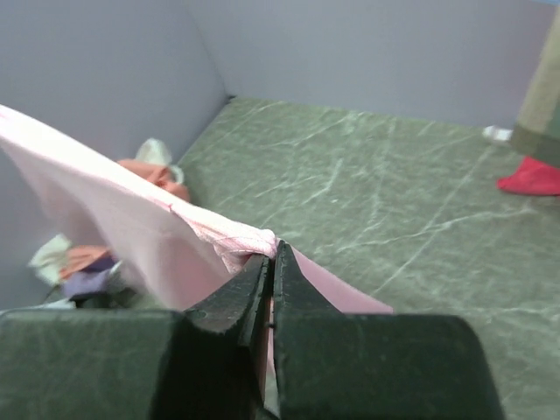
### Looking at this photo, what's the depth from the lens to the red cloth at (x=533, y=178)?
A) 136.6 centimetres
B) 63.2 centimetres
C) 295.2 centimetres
B

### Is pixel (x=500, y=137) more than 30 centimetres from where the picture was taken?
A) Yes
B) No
A

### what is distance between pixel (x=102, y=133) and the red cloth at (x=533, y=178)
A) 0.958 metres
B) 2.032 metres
A

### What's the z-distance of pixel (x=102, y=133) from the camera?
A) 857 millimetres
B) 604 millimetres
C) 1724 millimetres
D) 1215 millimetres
A

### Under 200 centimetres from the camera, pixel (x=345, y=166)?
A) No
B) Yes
B

